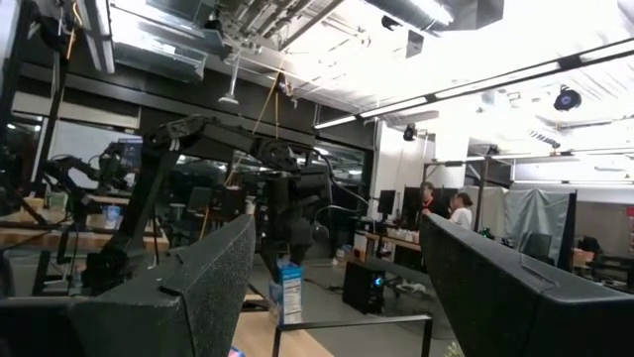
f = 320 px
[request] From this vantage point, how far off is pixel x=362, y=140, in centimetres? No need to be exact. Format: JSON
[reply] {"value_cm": 527}
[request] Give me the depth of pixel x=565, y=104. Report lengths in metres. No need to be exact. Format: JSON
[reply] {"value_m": 3.70}
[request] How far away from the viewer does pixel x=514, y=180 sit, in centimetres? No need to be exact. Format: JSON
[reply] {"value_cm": 480}
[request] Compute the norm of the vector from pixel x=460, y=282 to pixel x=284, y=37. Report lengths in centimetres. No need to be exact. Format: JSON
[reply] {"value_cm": 392}
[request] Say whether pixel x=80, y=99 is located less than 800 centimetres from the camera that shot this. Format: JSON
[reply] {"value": true}
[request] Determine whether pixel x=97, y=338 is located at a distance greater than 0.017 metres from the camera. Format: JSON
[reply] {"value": true}
